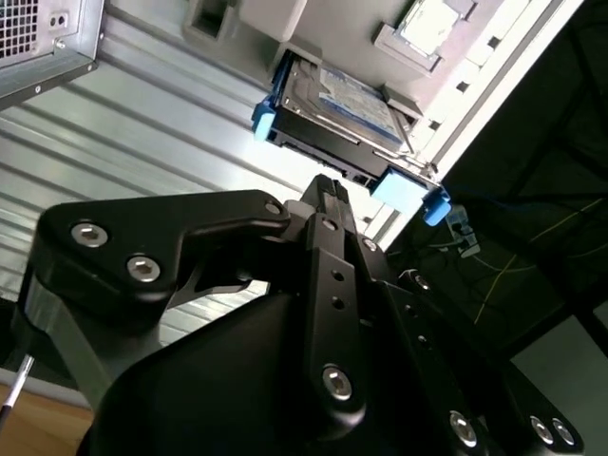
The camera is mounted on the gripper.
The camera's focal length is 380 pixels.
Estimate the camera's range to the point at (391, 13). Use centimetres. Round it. 29 cm.
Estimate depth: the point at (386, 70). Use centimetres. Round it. 31 cm.
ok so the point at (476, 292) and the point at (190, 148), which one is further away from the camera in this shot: The point at (476, 292).
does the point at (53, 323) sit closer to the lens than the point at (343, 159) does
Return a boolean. True
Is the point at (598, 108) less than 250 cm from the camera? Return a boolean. True
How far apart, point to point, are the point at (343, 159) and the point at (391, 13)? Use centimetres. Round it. 16 cm.
